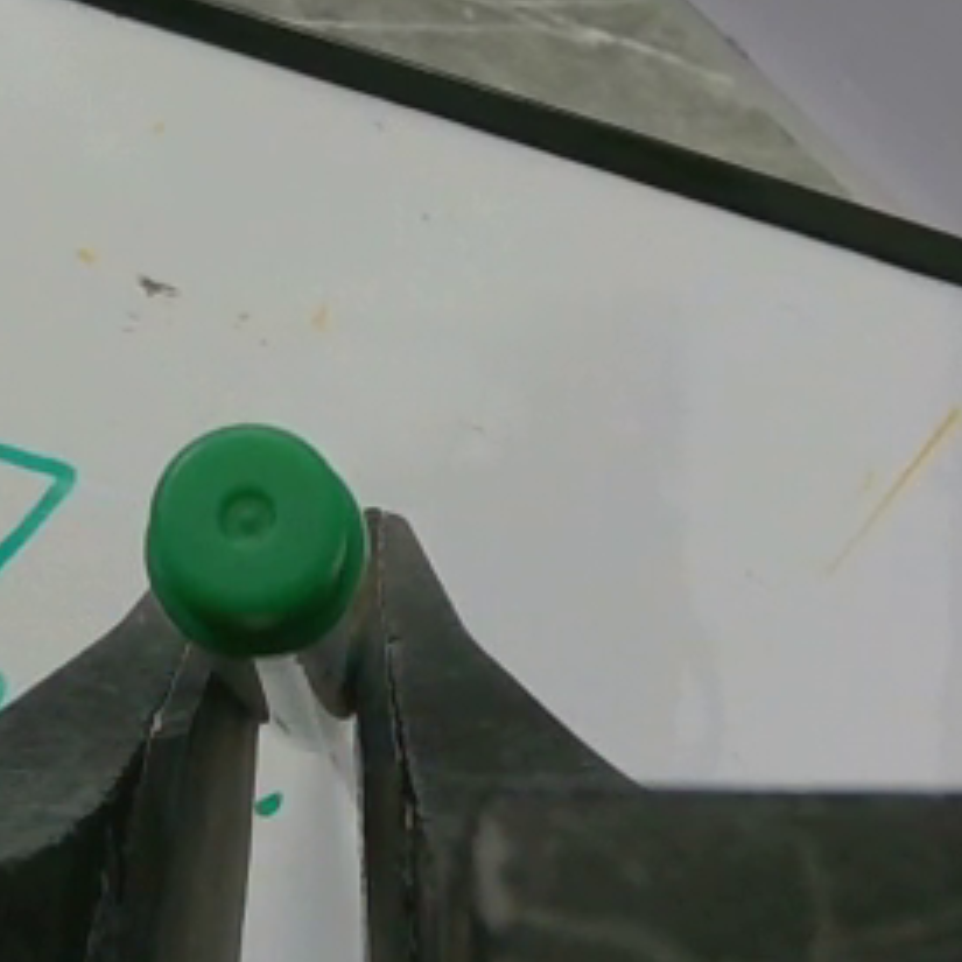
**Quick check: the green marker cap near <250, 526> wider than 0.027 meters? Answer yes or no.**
No

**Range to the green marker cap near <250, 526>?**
Approx. 10 centimeters

